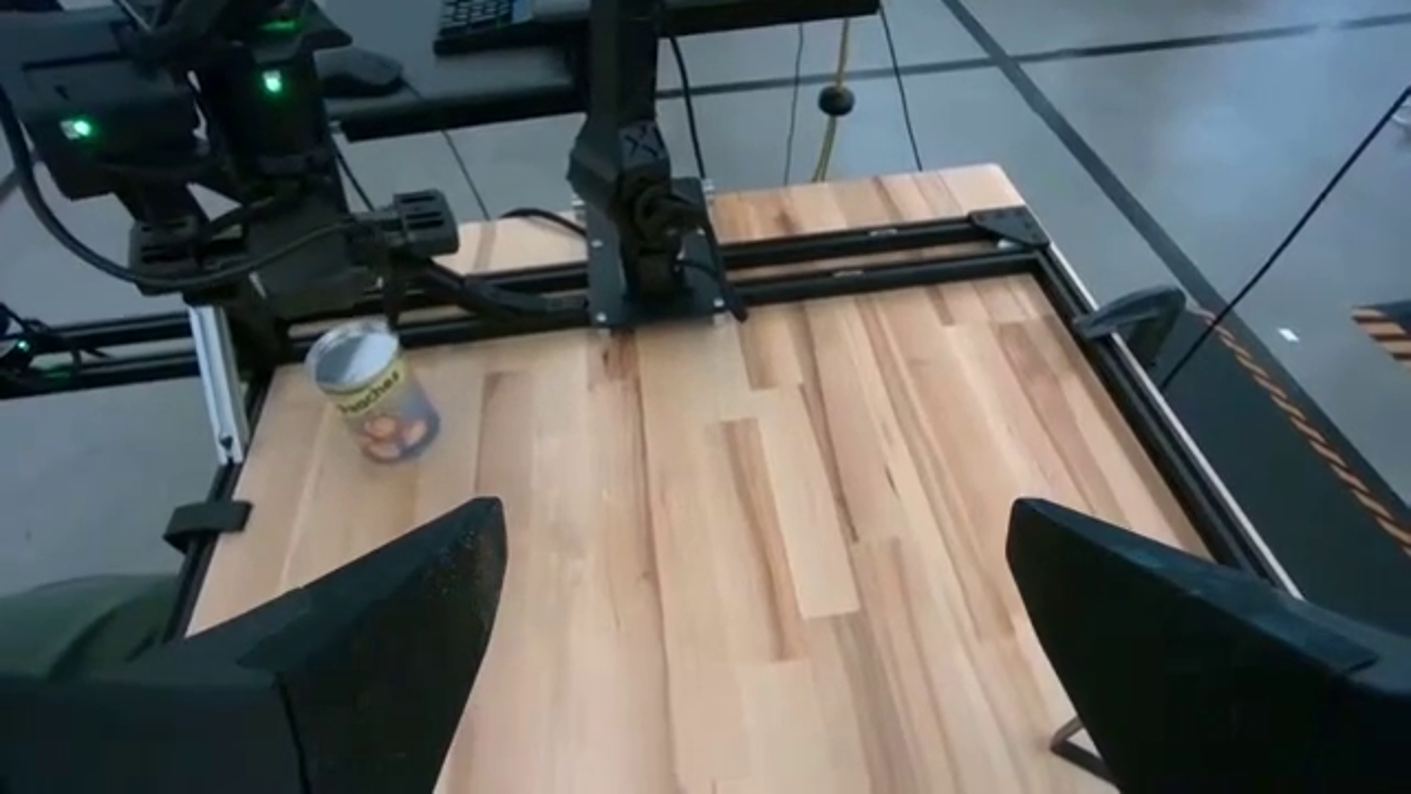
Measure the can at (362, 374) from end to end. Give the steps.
Real size ~ 11.7 cm
Opposite edges: (337, 326), (408, 458)
Size in pixels = sqrt((408 - 337)**2 + (458 - 326)**2) = 150 px
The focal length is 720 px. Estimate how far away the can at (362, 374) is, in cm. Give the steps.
Depth = focal length * real size / size in pixels = 720 * 11.7 / 150 = 56.2 cm
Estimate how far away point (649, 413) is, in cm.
61.0
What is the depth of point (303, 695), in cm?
6.1
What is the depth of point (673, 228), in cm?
61.9
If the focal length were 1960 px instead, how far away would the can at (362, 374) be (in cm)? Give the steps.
Depth = focal length * real size / size in pixels = 1960 * 11.7 / 150 = 152.9 cm
